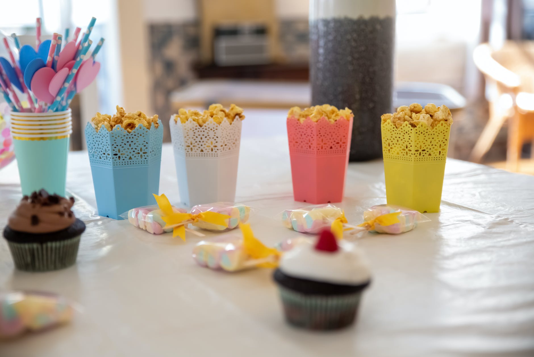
Q: how long the mint green paper cup located at (x=42, y=149) in real life
Report lengths in inches. Number only.
A: 3.6
Q: Can you estimate how wide the mint green paper cup located at (x=42, y=149) actually is in inches? Number only.
A: 2.5
Q: Need depth of the dark cupcake liner located at (x=319, y=309) from the camera. Report lengths in inches. Number only.
A: 26.7
Q: Would the yellow lace popcorn container located at (x=415, y=164) go between two walls 2 inches apart? Yes or no?
A: No.
